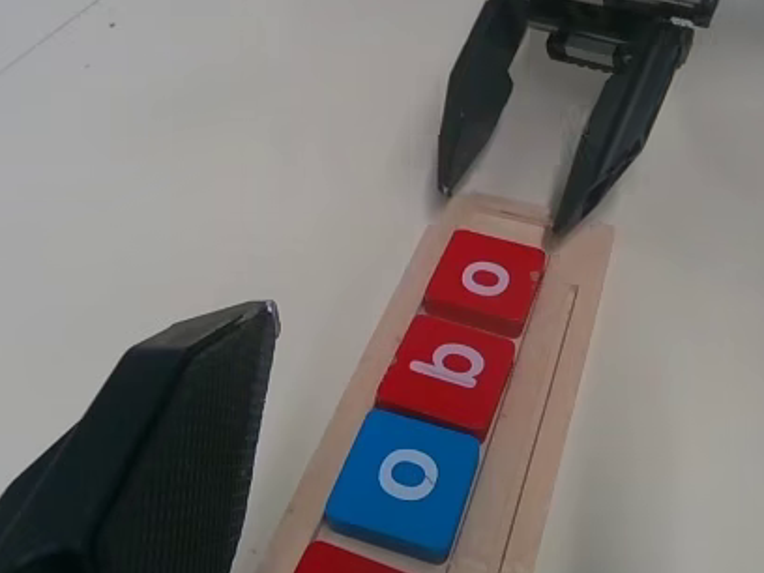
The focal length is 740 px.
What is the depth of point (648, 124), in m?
0.237
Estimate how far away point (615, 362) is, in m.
0.213
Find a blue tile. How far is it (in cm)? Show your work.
Pixel: (405, 480)
Opposite edges: (383, 545), (423, 422)
Size in pixels = √((423 − 383)² + (545 − 422)²) = 129 px
Physical size ≈ 3.2 cm
Depth = focal length × physical size ÷ size in pixels = 740 × 3.2 ÷ 129 = 18.4 cm
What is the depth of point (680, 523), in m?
0.181
